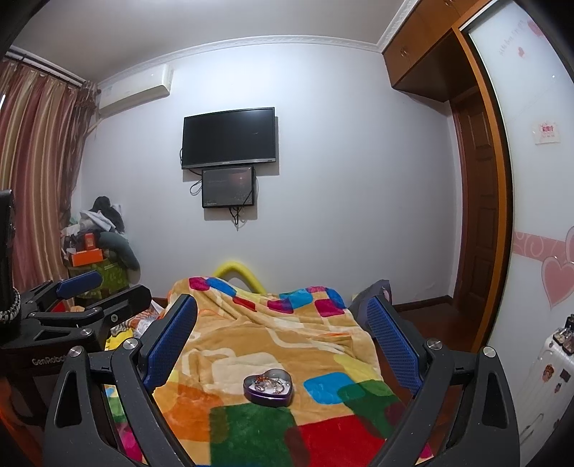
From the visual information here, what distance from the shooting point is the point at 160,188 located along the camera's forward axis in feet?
5.318

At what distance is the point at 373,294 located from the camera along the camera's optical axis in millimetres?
1512

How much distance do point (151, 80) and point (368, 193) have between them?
6.971ft

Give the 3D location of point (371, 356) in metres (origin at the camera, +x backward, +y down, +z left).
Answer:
(-0.599, 0.383, -0.295)

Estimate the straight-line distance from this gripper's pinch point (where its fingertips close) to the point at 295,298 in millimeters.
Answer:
890

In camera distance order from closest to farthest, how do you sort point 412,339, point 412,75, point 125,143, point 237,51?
point 412,339
point 412,75
point 237,51
point 125,143

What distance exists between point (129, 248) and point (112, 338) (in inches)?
49.05

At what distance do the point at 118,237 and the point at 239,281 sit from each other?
1.106m

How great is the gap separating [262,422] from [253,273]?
1.430 metres

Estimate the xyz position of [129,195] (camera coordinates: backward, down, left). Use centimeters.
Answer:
(-162.6, -37.6, 133.7)

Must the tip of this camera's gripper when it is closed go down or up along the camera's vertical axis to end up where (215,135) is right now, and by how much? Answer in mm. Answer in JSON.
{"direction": "up", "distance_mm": 800}

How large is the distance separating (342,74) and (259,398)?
213.2 cm

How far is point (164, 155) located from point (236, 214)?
2.672 feet

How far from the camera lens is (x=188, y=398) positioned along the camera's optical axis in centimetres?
31.4

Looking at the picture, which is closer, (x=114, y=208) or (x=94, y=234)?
(x=94, y=234)

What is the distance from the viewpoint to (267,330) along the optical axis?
0.617 meters

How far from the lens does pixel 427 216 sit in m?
1.643

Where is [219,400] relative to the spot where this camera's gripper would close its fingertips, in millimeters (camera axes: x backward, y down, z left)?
(-214, 287, 122)

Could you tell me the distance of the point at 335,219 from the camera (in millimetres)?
1649

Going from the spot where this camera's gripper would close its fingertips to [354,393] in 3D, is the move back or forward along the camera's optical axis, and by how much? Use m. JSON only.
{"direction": "forward", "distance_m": 0.227}

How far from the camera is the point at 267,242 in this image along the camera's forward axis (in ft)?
5.506

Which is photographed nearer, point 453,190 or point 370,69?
point 370,69

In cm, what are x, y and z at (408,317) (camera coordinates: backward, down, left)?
(-165.2, 70.9, -114.9)

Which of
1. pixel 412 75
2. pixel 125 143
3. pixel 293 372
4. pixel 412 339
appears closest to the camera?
pixel 412 339

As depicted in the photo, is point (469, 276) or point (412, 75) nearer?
point (412, 75)

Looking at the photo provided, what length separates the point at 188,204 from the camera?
1.640 meters

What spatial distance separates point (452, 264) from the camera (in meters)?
1.709
